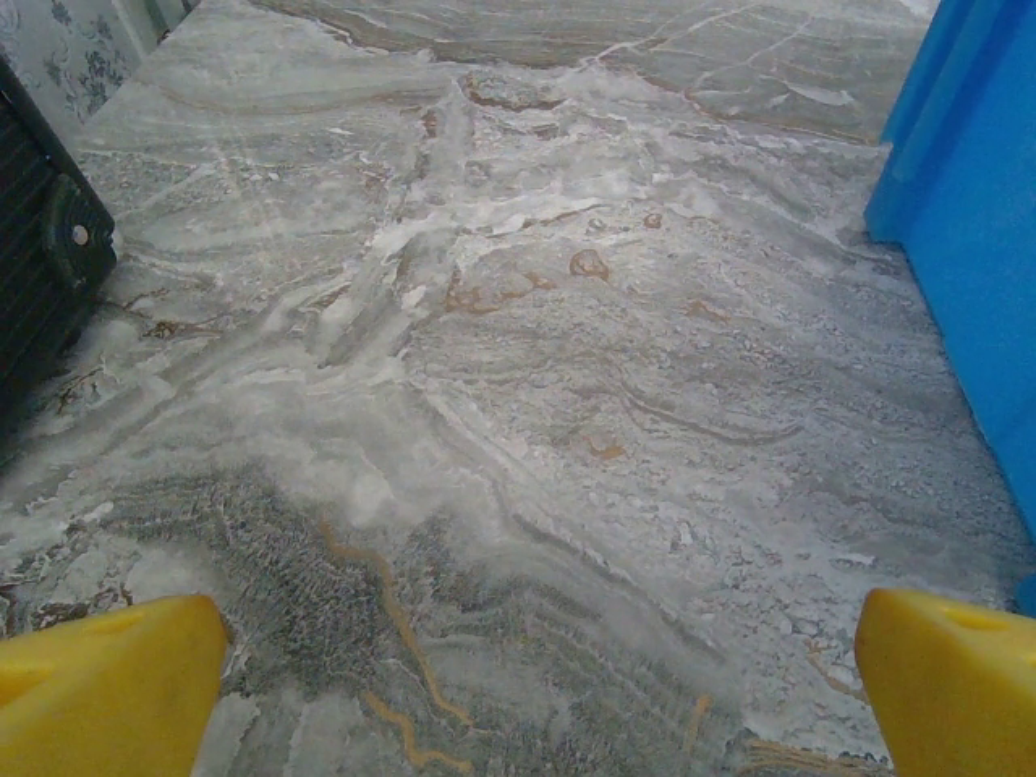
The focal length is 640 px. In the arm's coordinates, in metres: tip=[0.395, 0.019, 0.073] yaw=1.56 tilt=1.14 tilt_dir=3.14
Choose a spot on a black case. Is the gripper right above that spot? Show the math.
Black case: pixel (41, 259)
Where the gripper would land: (538, 718)
Offset right in the image: about -0.143 m
Offset up in the image: about 0.110 m
Image right, in the arm's axes = (cos(yaw), sin(yaw)) = (cos(1.56), sin(1.56)) = (0.011, 1.000)
Image up, in the arm's axes = (-sin(yaw), cos(yaw)) = (-1.000, 0.011)
Move = offset right * image right + offset up * image up = -0.143 * (0.011, 1.000) + 0.110 * (-1.000, 0.011) = (-0.112, -0.142) m
Goal = tip + move = (0.395, 0.019) + (-0.112, -0.142) = (0.283, -0.123) m
Length of the move = sqrt((-0.112)^2 + (-0.142)^2) = 0.181 m
Lined up (within 0.02 m)? 0.181 >= 0.02, so no
